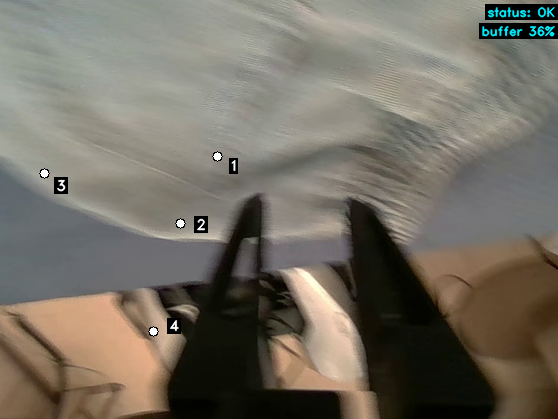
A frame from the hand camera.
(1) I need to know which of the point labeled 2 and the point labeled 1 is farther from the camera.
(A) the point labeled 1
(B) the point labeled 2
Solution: B
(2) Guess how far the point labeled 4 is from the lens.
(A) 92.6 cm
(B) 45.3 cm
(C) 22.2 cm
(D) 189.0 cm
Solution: A
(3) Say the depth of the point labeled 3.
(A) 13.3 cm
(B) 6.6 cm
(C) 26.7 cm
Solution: C
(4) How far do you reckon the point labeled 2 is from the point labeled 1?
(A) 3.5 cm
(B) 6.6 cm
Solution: B
